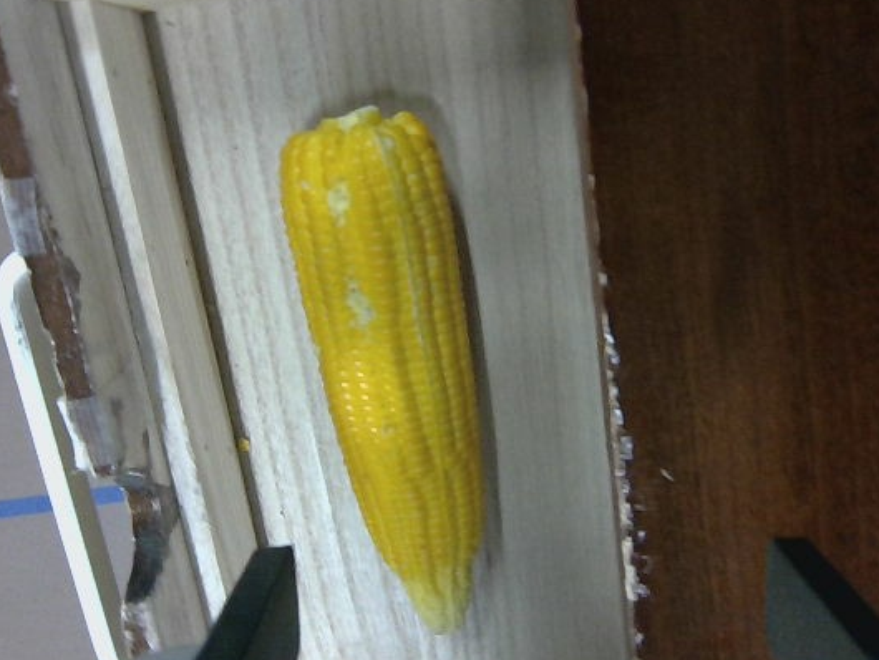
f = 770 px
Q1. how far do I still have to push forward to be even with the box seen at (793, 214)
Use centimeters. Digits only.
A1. 3.5

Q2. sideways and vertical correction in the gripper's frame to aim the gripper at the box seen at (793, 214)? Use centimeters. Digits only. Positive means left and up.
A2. -6.7, +7.1

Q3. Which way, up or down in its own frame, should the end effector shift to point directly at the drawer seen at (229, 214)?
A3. up

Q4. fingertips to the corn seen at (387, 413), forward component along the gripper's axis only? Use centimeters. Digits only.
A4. 7.6

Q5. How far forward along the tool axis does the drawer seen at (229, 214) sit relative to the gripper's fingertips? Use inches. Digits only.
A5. 4.4

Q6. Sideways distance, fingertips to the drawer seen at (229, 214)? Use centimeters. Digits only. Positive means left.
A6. +9.4

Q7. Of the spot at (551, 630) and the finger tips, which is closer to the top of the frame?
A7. The finger tips.

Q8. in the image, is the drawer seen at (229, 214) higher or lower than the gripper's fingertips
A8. Higher.

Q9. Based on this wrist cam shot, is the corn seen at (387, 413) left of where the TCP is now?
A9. Yep.

